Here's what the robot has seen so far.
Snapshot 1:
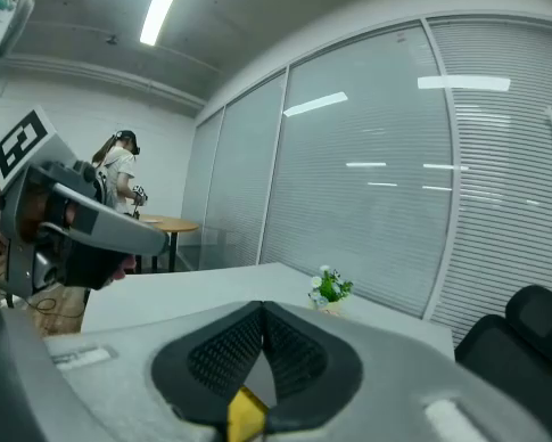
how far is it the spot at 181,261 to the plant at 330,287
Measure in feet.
9.7 ft.

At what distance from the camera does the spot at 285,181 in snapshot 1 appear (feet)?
4.0 ft.

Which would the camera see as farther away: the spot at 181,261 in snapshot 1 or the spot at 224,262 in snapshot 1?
The spot at 181,261 in snapshot 1.

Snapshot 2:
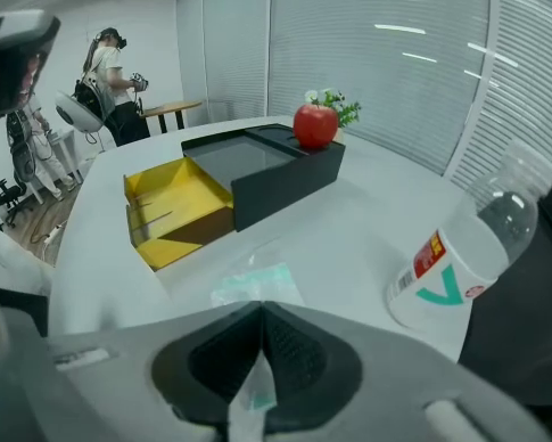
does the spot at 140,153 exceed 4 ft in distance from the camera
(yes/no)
No.

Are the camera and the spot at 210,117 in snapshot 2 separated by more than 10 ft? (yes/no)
No.

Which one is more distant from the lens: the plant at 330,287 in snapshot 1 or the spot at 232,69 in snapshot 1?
The spot at 232,69 in snapshot 1.

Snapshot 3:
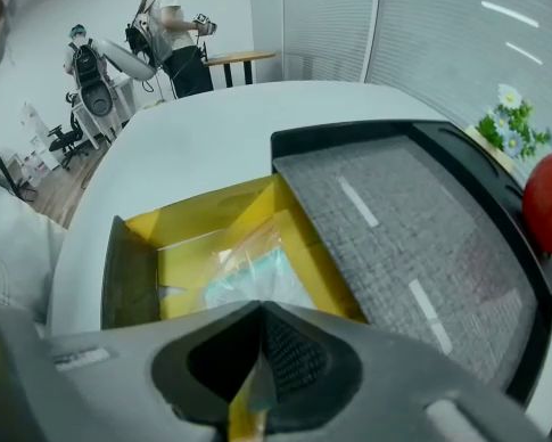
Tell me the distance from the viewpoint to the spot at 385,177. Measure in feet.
0.3 ft.

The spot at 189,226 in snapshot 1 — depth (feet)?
6.0 ft.

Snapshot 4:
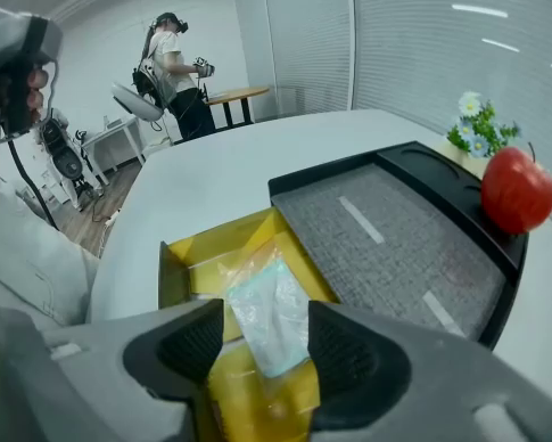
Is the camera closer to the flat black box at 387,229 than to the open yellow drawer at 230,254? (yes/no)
Yes.

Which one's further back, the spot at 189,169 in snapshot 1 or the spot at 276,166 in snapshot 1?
The spot at 189,169 in snapshot 1.

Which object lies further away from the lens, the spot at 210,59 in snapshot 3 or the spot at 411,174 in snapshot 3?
The spot at 210,59 in snapshot 3.

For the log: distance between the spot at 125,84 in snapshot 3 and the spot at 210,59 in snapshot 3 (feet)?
5.7 ft.

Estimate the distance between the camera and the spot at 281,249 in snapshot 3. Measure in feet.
0.5 ft.

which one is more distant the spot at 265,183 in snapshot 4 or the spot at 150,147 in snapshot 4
The spot at 150,147 in snapshot 4.

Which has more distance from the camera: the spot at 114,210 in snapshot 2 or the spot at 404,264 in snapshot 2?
The spot at 114,210 in snapshot 2.

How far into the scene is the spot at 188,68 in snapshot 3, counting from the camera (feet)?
2.7 ft.

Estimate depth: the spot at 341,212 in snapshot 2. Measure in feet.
0.9 ft.

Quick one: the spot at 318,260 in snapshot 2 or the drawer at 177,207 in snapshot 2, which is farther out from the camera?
The drawer at 177,207 in snapshot 2.

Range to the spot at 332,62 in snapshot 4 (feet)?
2.6 ft.

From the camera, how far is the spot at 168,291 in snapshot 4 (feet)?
0.4 ft.

